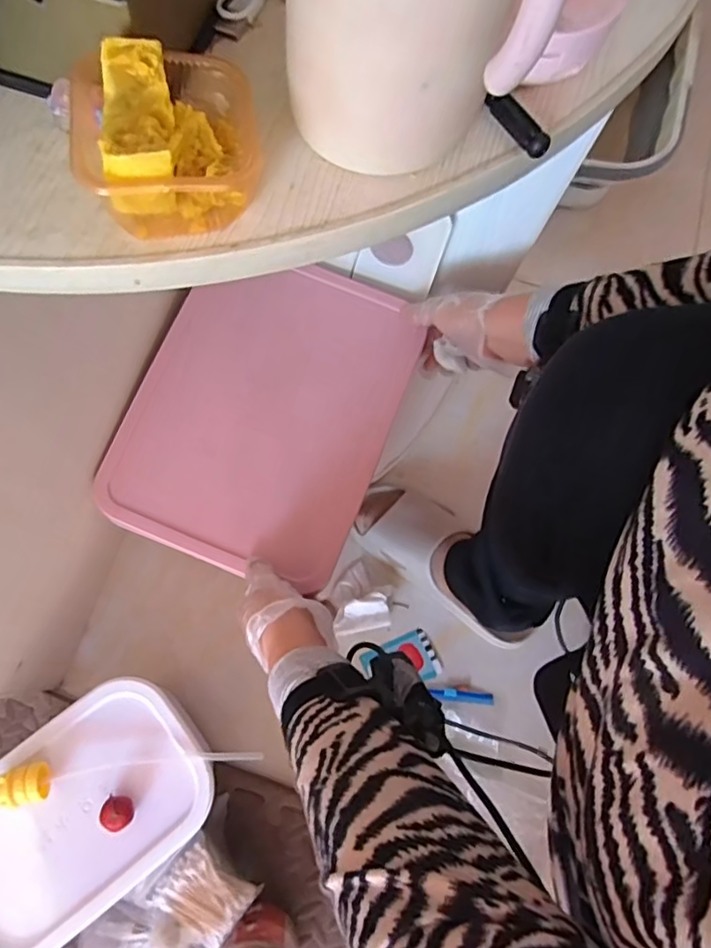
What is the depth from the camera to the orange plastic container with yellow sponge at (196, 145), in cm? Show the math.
Edge pixels: (155, 40), (155, 239)
Actual size across the line of sight ≈ 8.0 cm
Size in the image = 239 - 40 = 199 px
Focal length ≈ 550 px
Depth = focal length * actual size / size in the image = 550 * 8.0 / 199 = 22.1 cm
